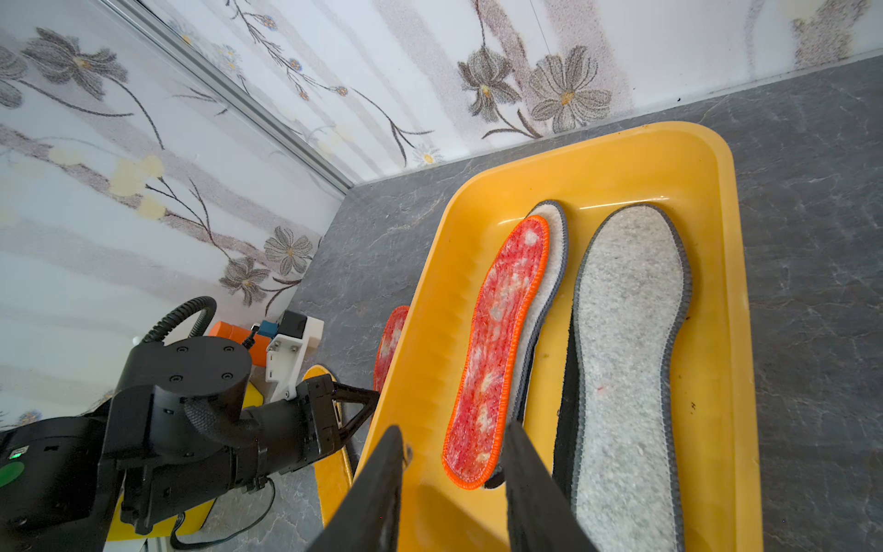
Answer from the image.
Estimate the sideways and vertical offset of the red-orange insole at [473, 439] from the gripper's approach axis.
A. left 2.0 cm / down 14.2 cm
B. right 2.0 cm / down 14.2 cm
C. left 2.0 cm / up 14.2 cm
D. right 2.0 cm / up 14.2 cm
B.
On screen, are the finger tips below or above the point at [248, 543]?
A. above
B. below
A.
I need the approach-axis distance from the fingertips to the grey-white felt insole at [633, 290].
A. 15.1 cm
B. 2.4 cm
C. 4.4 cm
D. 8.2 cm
A.
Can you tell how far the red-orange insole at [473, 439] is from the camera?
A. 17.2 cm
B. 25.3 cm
B.
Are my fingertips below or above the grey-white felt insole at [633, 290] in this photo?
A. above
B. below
B.
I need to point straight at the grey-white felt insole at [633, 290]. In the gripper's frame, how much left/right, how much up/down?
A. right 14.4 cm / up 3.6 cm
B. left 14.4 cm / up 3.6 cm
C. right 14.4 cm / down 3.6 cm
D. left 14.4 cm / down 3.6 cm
C.
